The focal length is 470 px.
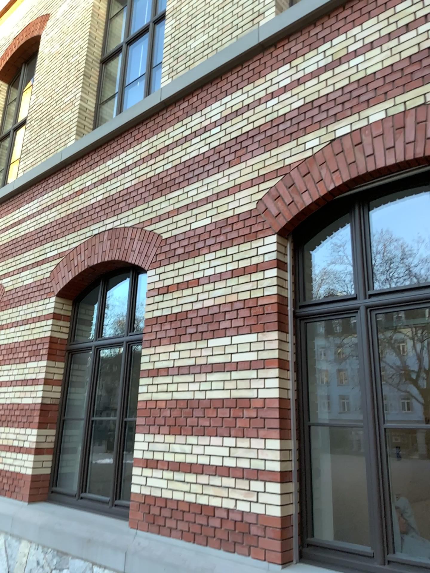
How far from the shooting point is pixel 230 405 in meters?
3.67

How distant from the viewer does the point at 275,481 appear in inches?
130

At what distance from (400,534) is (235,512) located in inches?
63.3

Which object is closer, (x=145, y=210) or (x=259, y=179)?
(x=259, y=179)

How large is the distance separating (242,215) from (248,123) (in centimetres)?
90

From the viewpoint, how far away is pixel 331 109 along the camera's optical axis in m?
3.70

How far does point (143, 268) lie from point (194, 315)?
0.91 m

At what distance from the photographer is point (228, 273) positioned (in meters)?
4.00

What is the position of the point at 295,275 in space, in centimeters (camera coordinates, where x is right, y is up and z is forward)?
(71, 4, 412)

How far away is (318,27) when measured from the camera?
398cm

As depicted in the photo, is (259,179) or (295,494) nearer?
(295,494)

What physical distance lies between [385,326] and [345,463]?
54.6 inches

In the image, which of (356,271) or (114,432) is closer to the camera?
(356,271)

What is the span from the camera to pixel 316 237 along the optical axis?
3.93 metres

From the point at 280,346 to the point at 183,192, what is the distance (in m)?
1.91

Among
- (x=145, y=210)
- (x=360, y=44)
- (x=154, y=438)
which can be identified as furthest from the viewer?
(x=145, y=210)

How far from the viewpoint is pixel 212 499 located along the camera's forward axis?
140 inches

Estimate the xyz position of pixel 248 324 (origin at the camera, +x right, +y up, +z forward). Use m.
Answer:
(0.27, -0.35, 3.75)

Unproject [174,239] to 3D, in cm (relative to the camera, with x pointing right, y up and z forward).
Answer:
(-38, 39, 454)

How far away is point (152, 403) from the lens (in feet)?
13.9

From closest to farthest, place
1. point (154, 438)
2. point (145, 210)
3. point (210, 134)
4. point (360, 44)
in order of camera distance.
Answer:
point (360, 44) → point (154, 438) → point (210, 134) → point (145, 210)

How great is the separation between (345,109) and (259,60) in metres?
1.20

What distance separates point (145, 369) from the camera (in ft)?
14.4
